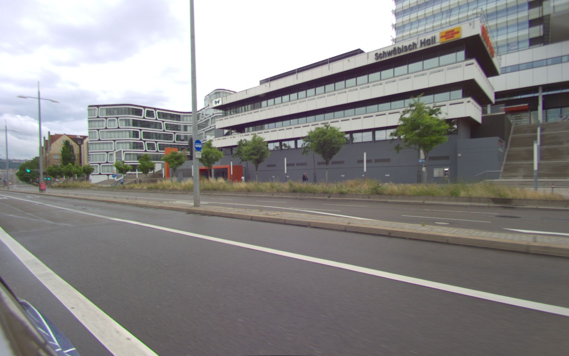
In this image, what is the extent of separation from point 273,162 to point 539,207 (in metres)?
43.8

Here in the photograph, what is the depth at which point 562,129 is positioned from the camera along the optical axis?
39.5m

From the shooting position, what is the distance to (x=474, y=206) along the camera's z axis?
52.1 ft

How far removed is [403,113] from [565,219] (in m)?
29.4

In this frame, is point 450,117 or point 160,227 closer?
point 160,227

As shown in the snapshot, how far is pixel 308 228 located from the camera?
9.16 meters

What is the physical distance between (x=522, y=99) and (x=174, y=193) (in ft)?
197

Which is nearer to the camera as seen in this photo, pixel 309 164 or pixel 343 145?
pixel 343 145

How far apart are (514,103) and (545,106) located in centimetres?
429

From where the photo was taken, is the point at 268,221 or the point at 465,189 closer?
the point at 268,221

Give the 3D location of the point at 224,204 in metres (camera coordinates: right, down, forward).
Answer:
(-4.44, 2.11, 23.59)

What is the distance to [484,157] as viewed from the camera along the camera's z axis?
32492mm

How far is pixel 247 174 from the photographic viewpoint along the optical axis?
2126 inches

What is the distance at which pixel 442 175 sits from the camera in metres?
36.4

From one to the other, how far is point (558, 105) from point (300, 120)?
141 feet

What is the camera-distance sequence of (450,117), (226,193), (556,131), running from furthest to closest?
(556,131) → (450,117) → (226,193)

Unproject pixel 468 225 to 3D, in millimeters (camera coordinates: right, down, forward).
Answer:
(6285, 1583, 9865)

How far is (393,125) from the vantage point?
38966 millimetres

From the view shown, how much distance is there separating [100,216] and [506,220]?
1849 cm

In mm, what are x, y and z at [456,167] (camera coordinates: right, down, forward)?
(21233, -1063, 35515)

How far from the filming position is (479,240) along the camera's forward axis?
6.35 m

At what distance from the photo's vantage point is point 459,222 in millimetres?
10250

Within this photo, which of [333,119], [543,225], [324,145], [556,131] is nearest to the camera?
[543,225]
